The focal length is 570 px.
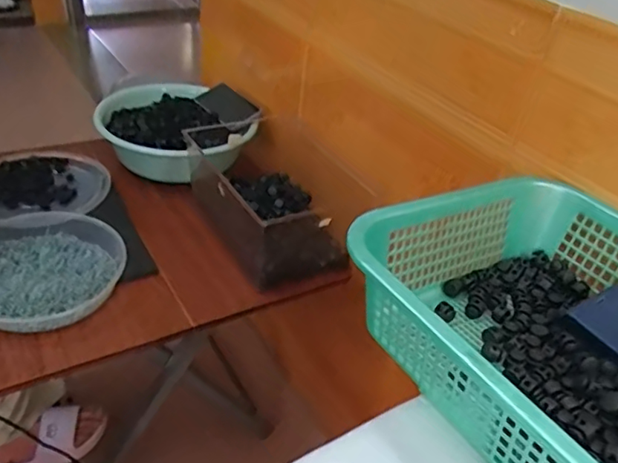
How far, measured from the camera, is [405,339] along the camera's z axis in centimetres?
45.5

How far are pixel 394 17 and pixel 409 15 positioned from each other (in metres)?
0.03

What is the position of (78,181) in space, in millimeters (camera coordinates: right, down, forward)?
(-419, -91, 1038)

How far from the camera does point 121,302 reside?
2.671ft

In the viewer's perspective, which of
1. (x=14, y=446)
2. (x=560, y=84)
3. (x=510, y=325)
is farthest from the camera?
(x=14, y=446)

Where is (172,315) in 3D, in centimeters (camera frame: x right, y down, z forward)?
(-19.1, 11.8, 80.0)

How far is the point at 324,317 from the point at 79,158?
57.3 cm

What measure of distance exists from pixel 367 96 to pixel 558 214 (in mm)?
494

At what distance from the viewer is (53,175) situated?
1.05 m

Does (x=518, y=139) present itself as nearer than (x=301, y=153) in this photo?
Yes

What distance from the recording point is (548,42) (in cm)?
59.7

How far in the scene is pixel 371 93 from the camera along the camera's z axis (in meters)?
1.01

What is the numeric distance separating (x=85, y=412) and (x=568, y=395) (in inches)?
36.07

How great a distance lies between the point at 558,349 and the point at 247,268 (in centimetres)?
48.0

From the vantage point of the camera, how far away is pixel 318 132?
1050mm

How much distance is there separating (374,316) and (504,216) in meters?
0.21

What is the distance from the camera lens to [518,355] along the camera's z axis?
1.614 feet

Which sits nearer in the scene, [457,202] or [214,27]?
[457,202]

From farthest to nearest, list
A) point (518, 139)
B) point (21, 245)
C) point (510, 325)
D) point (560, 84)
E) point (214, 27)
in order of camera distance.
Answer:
point (214, 27) → point (21, 245) → point (518, 139) → point (560, 84) → point (510, 325)

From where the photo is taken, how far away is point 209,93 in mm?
1197

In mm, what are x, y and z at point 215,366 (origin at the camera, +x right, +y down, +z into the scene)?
(-183, 264, 1113)

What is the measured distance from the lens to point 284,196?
3.308 ft

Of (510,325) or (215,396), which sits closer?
(510,325)
